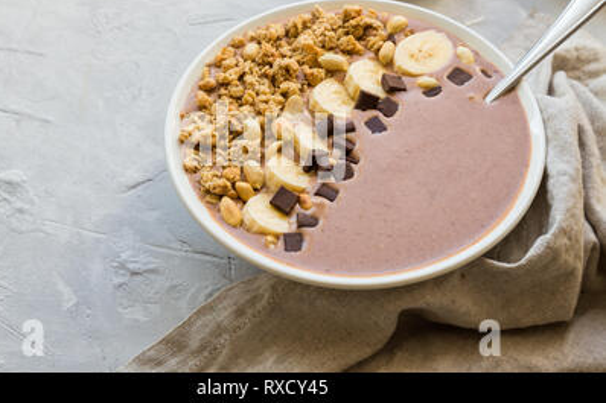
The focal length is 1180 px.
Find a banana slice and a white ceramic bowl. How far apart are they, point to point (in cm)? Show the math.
Banana slice: at (424, 53), depth ≈ 57.5 cm
White ceramic bowl: at (329, 277), depth ≈ 50.8 cm
Offset in the image plane ≈ 11.3 cm
Depth offset = 57.5 − 50.8 = 6.7 cm
Total distance = √(offset in the image plane² + depth offset²) = √(11.3² + 6.7²) = 13.1 cm
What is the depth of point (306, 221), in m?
0.52
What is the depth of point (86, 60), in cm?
66.1
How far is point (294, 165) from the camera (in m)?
0.54
